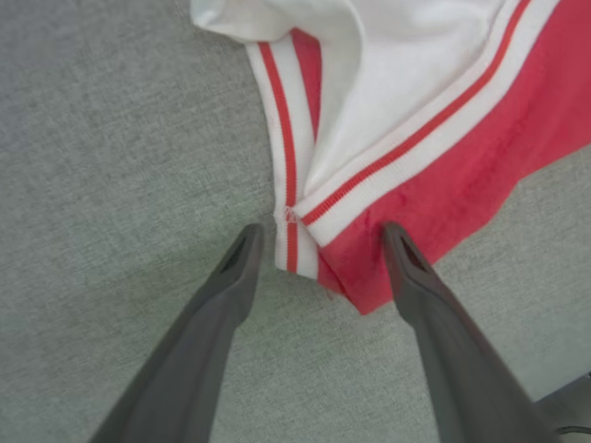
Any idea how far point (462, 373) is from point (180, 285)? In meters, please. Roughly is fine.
0.10

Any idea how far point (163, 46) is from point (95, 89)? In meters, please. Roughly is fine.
0.03

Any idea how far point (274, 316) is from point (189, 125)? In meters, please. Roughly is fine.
0.08

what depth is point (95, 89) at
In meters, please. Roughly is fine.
0.10

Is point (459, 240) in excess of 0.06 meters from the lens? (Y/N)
Y

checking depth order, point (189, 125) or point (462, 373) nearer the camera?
point (462, 373)

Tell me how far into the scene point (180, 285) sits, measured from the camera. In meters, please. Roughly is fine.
0.12

